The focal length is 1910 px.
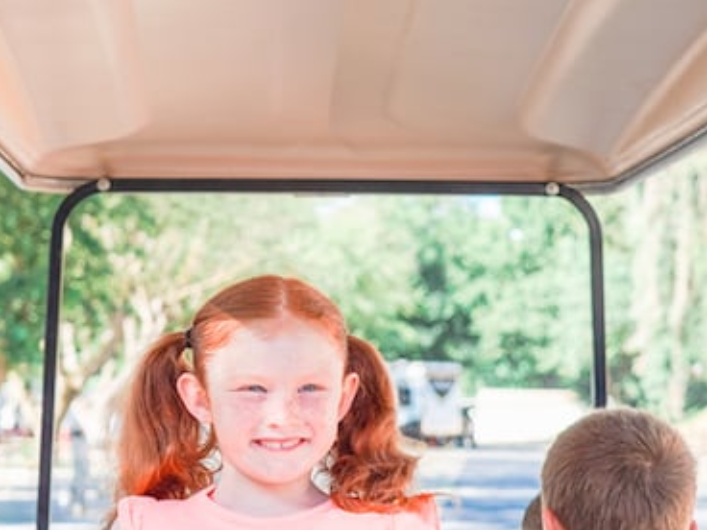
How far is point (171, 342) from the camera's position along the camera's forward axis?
2.79m

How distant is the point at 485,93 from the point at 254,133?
540 mm

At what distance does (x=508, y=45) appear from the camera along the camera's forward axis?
3.27 metres

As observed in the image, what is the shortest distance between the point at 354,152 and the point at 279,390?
161cm

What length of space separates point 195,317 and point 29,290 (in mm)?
15213

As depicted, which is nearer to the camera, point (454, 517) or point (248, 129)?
point (248, 129)

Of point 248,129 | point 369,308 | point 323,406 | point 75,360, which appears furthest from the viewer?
point 369,308

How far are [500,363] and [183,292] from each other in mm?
17704

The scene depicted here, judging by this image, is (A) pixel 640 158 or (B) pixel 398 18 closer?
(B) pixel 398 18

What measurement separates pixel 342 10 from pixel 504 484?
91.4 feet

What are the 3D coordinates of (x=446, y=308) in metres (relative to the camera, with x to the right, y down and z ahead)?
(2.52, 1.17, 51.52)

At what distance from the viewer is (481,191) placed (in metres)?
4.23

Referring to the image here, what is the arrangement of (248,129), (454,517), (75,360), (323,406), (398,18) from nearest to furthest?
(323,406), (398,18), (248,129), (454,517), (75,360)

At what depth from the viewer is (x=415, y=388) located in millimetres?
48463

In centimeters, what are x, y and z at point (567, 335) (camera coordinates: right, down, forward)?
(469, 154, 4159)

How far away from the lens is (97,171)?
410 cm

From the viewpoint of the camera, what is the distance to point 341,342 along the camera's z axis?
2.59 metres

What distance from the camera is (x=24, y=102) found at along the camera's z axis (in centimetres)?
356

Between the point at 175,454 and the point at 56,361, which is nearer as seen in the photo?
the point at 175,454

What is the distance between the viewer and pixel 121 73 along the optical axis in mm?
3397

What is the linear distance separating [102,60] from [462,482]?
27.8m

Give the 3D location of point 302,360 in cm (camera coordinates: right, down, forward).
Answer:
(-7, 12, 247)

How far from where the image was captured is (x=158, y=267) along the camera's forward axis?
105 ft
